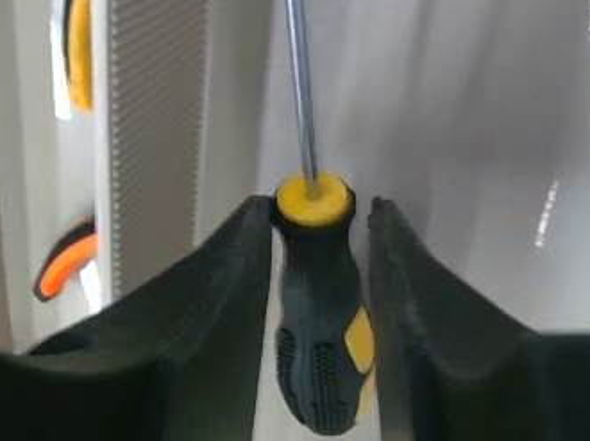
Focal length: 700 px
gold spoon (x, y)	Not in view
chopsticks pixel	Not in the image
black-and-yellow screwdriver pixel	(317, 307)
